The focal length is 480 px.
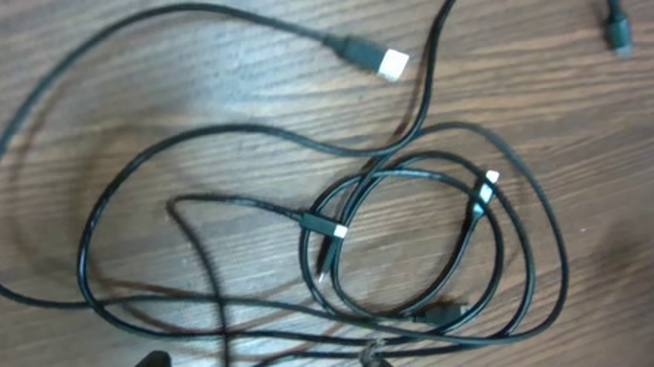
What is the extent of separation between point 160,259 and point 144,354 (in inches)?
2.60

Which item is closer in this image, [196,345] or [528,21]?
[196,345]

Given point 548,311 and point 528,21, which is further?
point 548,311

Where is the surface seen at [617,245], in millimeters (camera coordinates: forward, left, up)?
(384, -219, -48)

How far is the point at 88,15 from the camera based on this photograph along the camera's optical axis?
252 millimetres

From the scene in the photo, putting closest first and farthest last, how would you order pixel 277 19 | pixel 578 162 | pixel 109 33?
pixel 109 33
pixel 277 19
pixel 578 162

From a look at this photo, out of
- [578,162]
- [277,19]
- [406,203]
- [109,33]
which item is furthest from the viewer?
[578,162]

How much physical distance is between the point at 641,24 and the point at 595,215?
0.439ft

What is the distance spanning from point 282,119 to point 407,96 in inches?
3.23

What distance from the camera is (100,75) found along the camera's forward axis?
10.18 inches

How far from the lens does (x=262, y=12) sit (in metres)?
0.28

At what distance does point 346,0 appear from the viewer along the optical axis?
29.2cm

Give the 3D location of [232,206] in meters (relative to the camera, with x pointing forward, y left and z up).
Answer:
(0.293, 0.059, -0.014)

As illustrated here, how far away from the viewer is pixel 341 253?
1.048 feet

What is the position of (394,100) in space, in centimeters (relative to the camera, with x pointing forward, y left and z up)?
(31.2, -4.2, 5.2)

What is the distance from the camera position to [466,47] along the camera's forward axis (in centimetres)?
32.0

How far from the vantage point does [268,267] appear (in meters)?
0.31

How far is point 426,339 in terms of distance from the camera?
351 mm

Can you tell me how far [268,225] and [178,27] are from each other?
5.07 inches

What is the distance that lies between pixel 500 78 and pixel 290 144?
0.15 metres

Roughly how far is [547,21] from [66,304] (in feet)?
1.17

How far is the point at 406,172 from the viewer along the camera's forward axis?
12.39 inches

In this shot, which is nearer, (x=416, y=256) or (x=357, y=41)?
(x=357, y=41)
